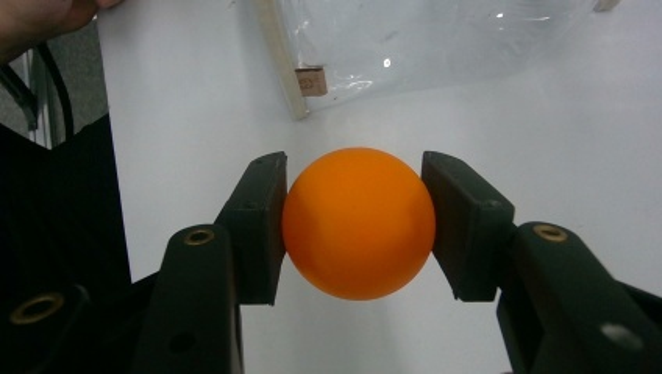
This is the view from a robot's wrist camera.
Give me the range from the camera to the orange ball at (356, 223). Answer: Looks like 9 centimeters.
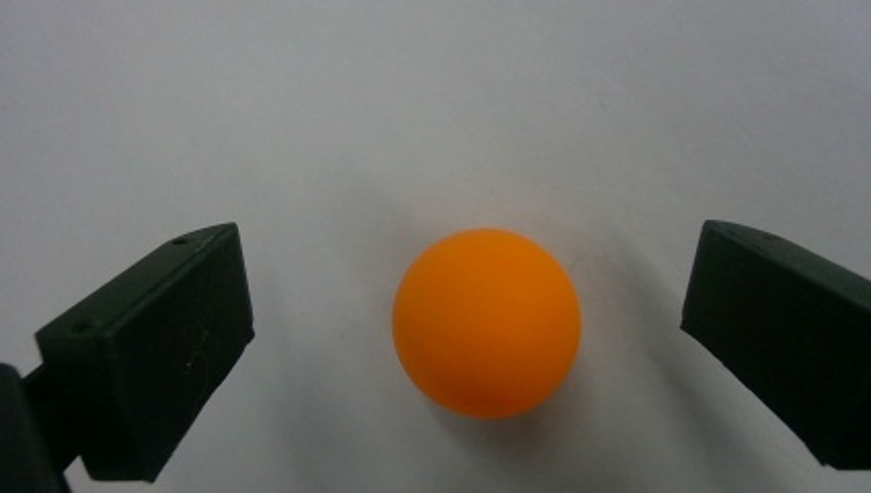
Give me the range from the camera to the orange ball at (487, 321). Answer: Looks like 9 centimeters.
